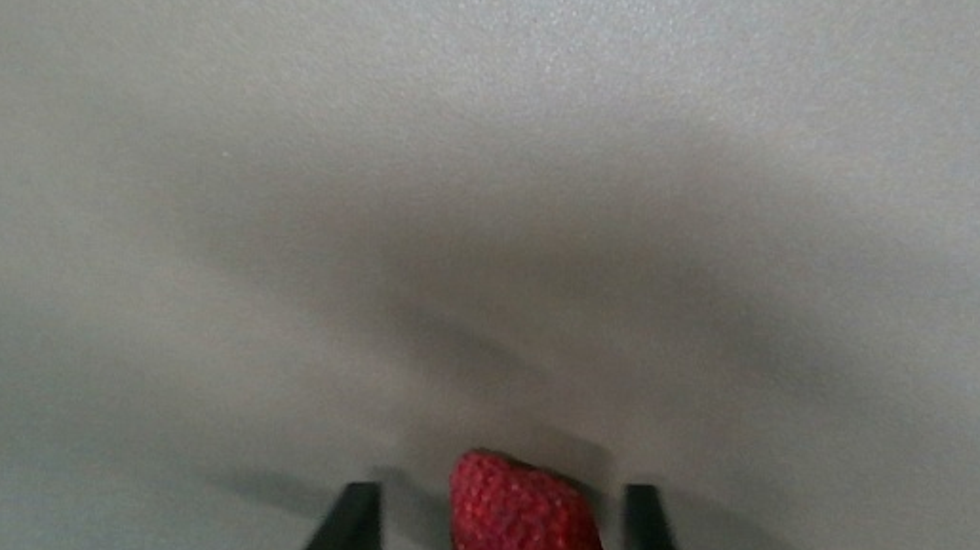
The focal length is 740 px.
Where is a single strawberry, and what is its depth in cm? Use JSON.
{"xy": [524, 543], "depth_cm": 14.3}
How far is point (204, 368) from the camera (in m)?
0.159
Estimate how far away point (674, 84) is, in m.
0.143
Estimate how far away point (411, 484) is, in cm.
16.4
